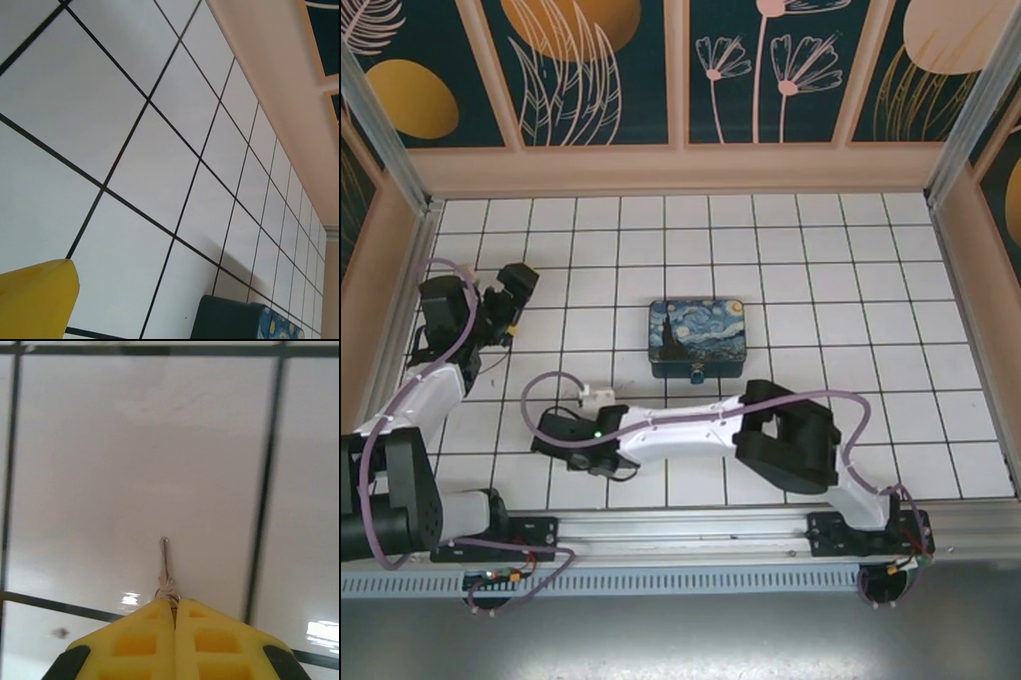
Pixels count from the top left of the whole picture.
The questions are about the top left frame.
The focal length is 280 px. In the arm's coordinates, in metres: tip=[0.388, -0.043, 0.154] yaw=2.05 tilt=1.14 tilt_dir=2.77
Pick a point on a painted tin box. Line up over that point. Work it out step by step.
Painted tin box: pixel (243, 321)
Where the gripper would land: (13, 249)
Error right in the image ≈ 0.192 m
Error up in the image ≈ -0.082 m
Image right, in the arm's axes = (cos(yaw), sin(yaw)) = (cos(2.05), sin(2.05)) = (-0.461, 0.887)
Image up, in the arm's axes = (-sin(yaw), cos(yaw)) = (-0.887, -0.461)
Move = error right × image right + error up × image up = 0.192 × (-0.461, 0.887) + (-0.082) × (-0.887, -0.461) = (-0.016, 0.208) m
Target = tip + move = (0.388, -0.043) + (-0.016, 0.208) = (0.372, 0.165) m
Length of the move = √((-0.016)² + 0.208²) = 0.209 m
Lined up already (within 0.02 m)? 0.209 ≥ 0.02, so no
